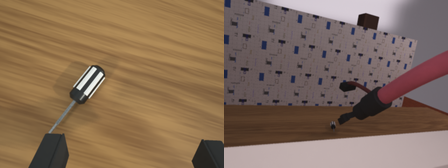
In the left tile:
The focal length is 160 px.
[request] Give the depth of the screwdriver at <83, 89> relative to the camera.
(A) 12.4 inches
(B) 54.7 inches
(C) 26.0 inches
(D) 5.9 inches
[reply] D
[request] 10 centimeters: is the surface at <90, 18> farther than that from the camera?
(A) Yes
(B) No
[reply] A
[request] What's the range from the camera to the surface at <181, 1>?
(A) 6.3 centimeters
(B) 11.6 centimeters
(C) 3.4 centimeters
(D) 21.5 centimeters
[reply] D
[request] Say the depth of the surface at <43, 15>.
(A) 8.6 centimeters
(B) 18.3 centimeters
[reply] B
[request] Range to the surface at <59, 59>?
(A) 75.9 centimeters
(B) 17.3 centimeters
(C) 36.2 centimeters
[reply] B
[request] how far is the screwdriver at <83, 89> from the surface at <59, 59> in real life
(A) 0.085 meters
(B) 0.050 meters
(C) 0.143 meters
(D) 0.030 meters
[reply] B
